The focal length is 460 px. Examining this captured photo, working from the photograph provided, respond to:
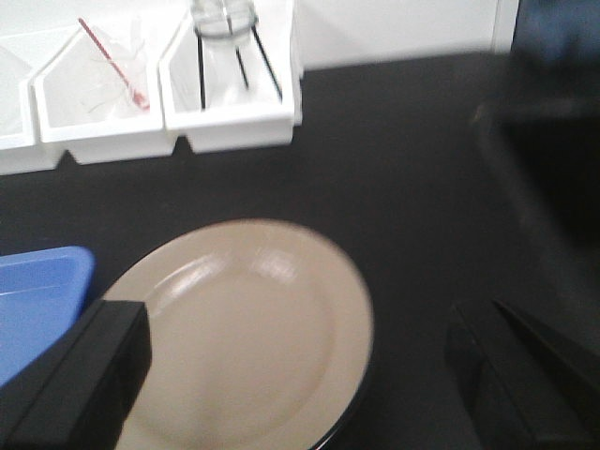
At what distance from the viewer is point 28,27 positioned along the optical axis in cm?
70.0

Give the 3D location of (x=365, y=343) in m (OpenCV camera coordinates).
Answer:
(0.042, 0.088, 0.310)

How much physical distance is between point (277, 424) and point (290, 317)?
82 millimetres

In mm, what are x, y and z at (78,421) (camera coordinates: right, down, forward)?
(-35, 32, 72)

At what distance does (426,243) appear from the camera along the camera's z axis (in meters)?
0.427

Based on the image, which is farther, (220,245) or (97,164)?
(97,164)

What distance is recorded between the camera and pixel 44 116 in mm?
564

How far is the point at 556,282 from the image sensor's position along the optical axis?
0.374 metres

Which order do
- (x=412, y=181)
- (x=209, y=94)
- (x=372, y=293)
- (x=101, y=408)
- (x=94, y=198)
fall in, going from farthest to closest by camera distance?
(x=209, y=94), (x=94, y=198), (x=412, y=181), (x=372, y=293), (x=101, y=408)

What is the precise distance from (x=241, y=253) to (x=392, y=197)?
0.172 m

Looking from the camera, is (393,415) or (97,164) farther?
(97,164)

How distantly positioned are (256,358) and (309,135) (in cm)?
32.5

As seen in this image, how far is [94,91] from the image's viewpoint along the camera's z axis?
25.32 inches

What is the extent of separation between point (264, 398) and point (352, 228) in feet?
0.632

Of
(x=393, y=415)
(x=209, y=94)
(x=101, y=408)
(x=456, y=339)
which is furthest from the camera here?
(x=209, y=94)

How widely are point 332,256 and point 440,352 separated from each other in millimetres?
107

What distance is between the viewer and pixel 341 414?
28.1 centimetres

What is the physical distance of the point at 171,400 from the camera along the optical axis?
0.327m

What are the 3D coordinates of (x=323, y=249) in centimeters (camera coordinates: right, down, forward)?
(1.8, 3.2, 38.1)

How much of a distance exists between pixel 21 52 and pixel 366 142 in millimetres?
555

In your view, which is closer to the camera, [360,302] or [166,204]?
[360,302]

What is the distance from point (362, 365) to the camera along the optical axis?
30.0 centimetres

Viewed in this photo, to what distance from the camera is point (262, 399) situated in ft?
1.039
